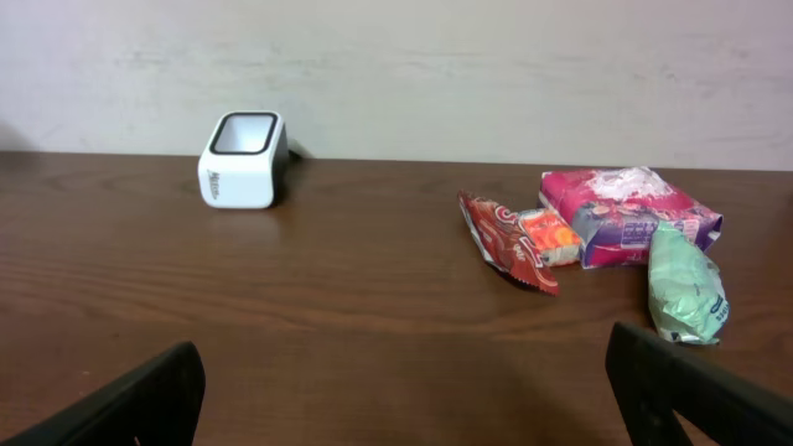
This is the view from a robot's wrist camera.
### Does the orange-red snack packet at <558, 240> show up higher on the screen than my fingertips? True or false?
true

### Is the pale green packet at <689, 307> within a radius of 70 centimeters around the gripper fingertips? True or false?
true

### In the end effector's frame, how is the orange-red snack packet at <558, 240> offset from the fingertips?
right 15.5 centimeters; down 10.4 centimeters; forward 26.8 centimeters

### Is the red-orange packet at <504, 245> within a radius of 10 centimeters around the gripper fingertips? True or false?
false

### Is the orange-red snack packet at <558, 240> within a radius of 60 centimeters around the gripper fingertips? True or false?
true

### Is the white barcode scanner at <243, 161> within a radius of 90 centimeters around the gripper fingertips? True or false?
true

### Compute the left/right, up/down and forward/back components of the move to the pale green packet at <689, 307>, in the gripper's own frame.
right 21.3 centimeters; down 10.5 centimeters; forward 16.5 centimeters

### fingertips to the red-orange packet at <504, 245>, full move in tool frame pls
right 10.2 centimeters; down 10.5 centimeters; forward 26.0 centimeters

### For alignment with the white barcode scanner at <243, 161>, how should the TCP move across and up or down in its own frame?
left 17.2 centimeters; down 5.6 centimeters

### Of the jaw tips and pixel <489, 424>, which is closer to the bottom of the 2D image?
pixel <489, 424>

